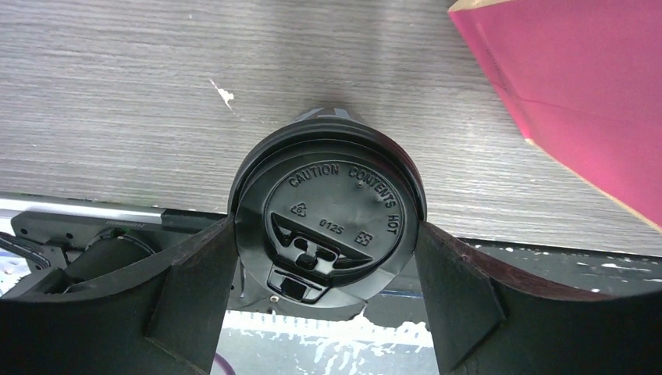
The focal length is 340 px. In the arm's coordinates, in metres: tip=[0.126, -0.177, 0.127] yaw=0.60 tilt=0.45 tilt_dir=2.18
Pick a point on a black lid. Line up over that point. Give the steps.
Black lid: at (327, 199)
Spot straight below the gripper: (325, 229)
Offset right in the picture ≈ 0.001 m
Offset up in the picture ≈ 0.019 m
Picture right, in the arm's axes = (cos(yaw), sin(yaw)) = (cos(0.60), sin(0.60)) = (0.825, 0.565)
Picture up, in the arm's axes = (-sin(yaw), cos(yaw)) = (-0.565, 0.825)
Move = offset right * picture right + offset up * picture up = 0.001 * (0.825, 0.565) + 0.019 * (-0.565, 0.825) = (-0.010, 0.016) m
Goal = tip + move = (0.126, -0.177) + (-0.010, 0.016) = (0.116, -0.161) m
Length of the move = sqrt((-0.010)^2 + 0.016^2) = 0.019 m
Lined up to begin with (within 0.02 m)? 0.019 < 0.02, so yes
